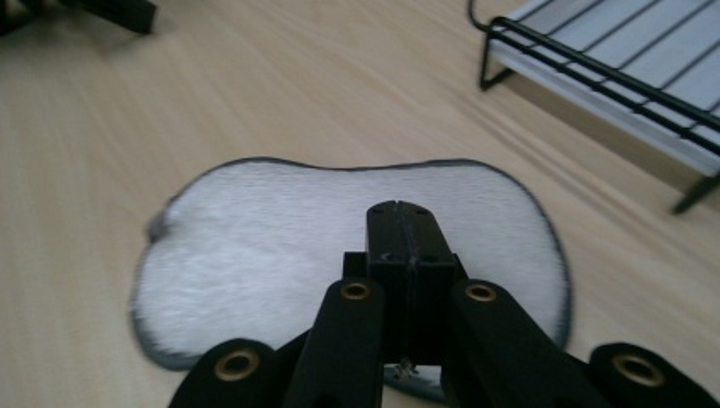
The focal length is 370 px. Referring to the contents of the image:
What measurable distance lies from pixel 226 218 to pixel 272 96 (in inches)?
3.34

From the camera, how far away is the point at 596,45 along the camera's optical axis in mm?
203

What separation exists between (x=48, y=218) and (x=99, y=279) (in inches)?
2.16

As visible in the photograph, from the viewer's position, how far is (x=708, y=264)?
0.140 metres

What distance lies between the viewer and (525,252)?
5.94 inches

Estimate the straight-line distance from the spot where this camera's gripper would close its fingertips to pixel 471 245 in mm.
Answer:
58

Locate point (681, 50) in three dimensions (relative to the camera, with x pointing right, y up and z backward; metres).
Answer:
(0.171, 0.082, -0.195)

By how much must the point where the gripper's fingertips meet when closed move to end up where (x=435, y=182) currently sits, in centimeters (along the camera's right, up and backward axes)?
(2.7, 1.6, -6.1)

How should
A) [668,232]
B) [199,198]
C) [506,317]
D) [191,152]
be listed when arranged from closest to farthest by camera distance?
[506,317]
[668,232]
[199,198]
[191,152]

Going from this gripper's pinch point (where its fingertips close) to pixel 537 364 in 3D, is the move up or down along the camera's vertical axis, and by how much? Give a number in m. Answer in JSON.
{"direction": "down", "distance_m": 0.016}

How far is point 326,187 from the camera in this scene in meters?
0.179

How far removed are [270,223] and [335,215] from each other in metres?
0.030

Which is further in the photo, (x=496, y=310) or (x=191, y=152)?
(x=191, y=152)

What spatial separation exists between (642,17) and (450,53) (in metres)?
0.111

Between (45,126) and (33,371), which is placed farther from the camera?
(45,126)

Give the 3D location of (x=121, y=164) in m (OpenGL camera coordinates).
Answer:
(-0.131, 0.022, -0.202)

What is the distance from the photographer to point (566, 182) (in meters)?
0.166

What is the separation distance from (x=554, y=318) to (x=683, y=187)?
0.281ft

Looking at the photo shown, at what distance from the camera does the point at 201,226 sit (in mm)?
171

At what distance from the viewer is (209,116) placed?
8.48 inches

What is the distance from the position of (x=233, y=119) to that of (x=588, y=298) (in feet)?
0.635

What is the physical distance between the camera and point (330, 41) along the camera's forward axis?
24.1 centimetres

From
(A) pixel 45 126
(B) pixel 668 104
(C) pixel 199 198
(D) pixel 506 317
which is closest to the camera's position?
(D) pixel 506 317

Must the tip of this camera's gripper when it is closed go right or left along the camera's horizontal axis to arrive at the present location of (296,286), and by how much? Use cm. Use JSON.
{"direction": "left", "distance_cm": 3.5}

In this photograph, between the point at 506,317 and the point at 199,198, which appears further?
the point at 199,198

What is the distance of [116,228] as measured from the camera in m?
0.179

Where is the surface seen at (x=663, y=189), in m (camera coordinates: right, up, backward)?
(0.131, 0.006, -0.158)
